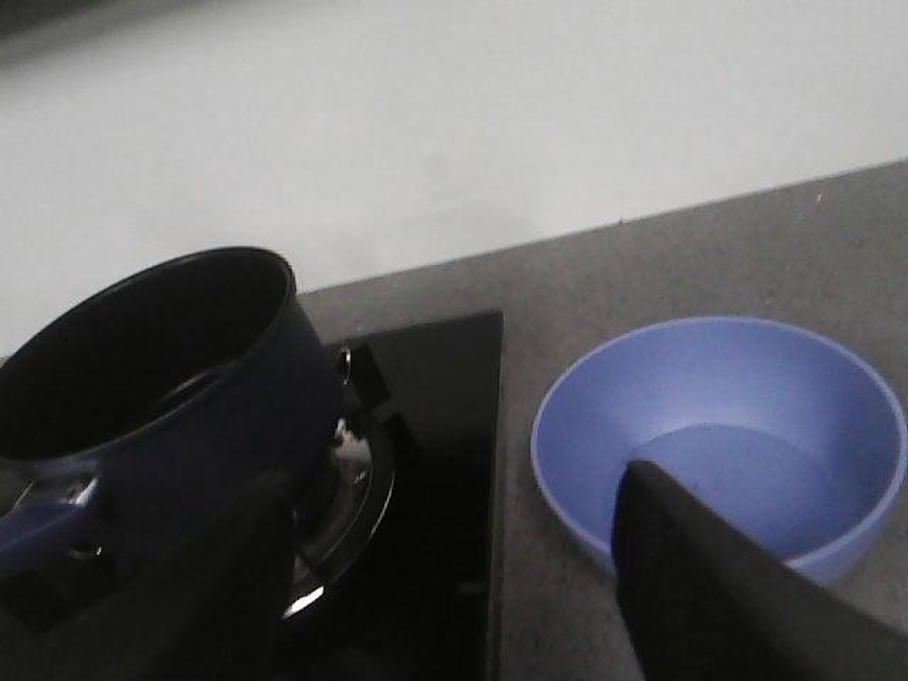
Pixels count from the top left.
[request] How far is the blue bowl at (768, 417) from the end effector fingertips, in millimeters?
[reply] 280
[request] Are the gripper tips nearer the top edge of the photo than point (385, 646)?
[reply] yes
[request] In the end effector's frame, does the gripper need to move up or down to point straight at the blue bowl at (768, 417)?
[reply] down
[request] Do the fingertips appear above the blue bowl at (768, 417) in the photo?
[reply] no
